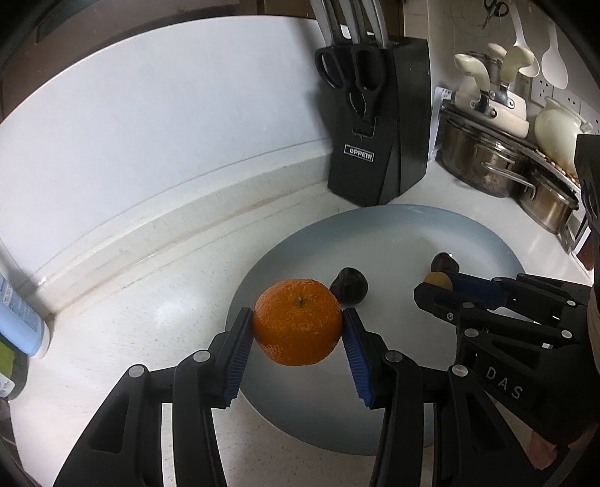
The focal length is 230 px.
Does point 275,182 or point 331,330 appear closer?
point 331,330

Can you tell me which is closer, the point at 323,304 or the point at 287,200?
the point at 323,304

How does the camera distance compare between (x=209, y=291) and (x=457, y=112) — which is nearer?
(x=209, y=291)

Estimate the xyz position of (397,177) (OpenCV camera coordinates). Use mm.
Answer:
(129, -100, 265)

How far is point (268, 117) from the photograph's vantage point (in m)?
0.241

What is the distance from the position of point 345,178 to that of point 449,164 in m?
0.278

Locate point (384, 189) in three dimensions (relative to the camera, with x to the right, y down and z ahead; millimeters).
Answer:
(107, -79, 259)

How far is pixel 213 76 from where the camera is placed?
17.3 cm

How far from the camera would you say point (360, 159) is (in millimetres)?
252

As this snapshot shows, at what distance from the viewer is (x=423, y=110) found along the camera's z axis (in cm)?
21.9

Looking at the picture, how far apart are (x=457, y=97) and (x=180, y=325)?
0.577 metres

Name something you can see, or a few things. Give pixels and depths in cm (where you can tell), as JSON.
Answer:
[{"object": "pale blue plate", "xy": [393, 239], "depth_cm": 23.2}, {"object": "small fruit", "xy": [437, 279], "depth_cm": 14.1}, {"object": "cream kettle", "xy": [559, 130]}]

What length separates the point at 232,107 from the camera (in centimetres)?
20.9

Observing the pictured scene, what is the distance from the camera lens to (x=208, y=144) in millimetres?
222

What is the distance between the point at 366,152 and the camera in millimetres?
242

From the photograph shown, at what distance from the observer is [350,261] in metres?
0.214

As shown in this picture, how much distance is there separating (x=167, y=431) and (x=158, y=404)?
9.8 cm

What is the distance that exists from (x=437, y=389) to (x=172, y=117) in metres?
0.283
